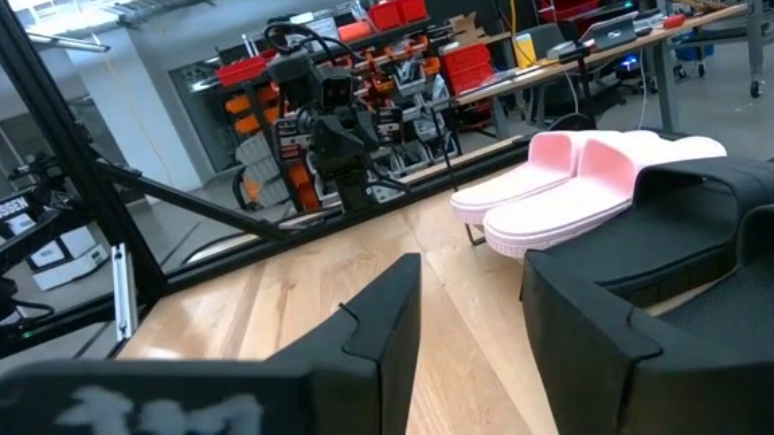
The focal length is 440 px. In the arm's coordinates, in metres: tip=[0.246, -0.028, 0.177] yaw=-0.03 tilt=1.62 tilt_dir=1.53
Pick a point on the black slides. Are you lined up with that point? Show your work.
Black slides: pixel (749, 242)
Going straight down, the gripper lands: below the picture
Gap right in the picture: about 0.149 m
Gap up in the picture: about 0.130 m
Picture right, in the arm's axes = (cos(yaw), sin(yaw)) = (cos(-0.03), sin(-0.03)) = (1.000, -0.030)
Picture up, in the arm's axes = (-sin(yaw), cos(yaw)) = (0.030, 1.000)
Move = gap right * picture right + gap up * picture up = 0.149 * (1.000, -0.030) + 0.130 * (0.030, 1.000) = (0.153, 0.126) m
Goal = tip + move = (0.246, -0.028) + (0.153, 0.126) = (0.399, 0.098) m
Length of the move = sqrt(0.153^2 + 0.126^2) = 0.198 m
Lined up (within 0.02 m)? 0.198 >= 0.02, so no
